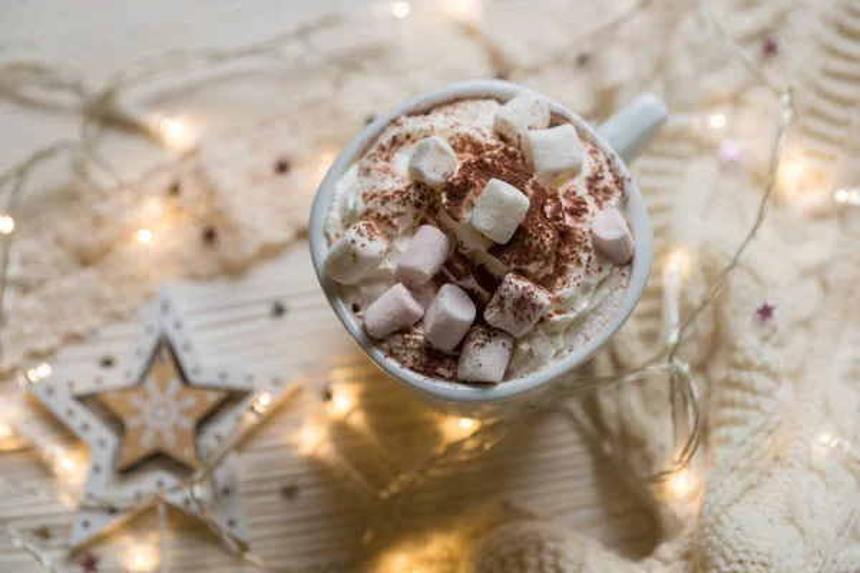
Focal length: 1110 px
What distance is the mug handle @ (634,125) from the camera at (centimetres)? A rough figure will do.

33 cm

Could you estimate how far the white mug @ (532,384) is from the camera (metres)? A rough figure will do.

0.30 m

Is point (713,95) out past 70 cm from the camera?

No

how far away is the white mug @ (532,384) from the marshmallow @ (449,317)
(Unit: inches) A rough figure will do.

1 in

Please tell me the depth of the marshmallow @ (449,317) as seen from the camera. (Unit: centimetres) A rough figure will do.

29 cm

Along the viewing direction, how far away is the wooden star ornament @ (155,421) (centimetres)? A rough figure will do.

38 cm

